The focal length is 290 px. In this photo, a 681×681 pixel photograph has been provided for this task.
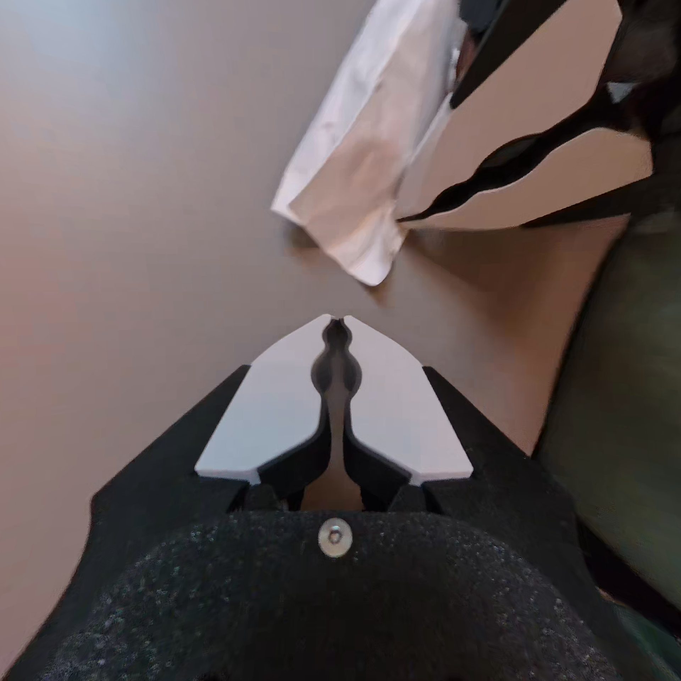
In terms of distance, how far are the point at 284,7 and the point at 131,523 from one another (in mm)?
187

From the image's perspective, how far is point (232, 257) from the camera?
125 mm

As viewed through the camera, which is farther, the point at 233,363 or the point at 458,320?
the point at 458,320

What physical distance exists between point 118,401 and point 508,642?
0.447 feet

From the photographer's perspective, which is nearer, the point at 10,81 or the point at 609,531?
the point at 10,81

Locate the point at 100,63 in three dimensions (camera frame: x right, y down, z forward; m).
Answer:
(-0.082, -0.095, 0.098)

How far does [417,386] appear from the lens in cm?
8.7

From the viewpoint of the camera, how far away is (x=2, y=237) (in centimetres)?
9.4

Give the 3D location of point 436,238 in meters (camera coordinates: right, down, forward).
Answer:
(0.057, -0.061, 0.170)

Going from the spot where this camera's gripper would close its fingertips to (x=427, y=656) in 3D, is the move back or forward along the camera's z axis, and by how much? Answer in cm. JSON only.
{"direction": "back", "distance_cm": 10.6}

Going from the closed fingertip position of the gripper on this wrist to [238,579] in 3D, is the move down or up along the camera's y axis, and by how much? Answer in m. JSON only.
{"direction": "down", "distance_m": 0.046}

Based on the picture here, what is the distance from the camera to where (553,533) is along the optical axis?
0.054 meters

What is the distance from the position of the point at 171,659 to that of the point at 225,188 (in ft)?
0.449

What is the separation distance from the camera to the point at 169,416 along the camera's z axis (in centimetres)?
12.3

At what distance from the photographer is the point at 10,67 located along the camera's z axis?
3.53 inches

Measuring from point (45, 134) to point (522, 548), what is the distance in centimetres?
17.4

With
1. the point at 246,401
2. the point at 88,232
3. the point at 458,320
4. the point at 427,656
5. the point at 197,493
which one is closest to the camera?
the point at 427,656

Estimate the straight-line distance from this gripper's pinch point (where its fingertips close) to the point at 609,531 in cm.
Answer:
24.2

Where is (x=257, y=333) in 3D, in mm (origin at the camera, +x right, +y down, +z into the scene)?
(-39, -3, 134)

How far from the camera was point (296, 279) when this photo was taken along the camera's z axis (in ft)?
0.454

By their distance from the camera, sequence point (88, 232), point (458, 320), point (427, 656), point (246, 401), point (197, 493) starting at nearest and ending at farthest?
point (427, 656), point (197, 493), point (246, 401), point (88, 232), point (458, 320)

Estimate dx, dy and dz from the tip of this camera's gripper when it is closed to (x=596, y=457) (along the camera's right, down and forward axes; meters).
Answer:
(0.185, 0.093, 0.062)

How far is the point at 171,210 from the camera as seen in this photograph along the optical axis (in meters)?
0.113

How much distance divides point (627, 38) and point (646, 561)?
0.276 m

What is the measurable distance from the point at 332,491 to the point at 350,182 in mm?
162

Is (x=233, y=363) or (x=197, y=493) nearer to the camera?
(x=197, y=493)

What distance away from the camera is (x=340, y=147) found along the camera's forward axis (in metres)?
0.112
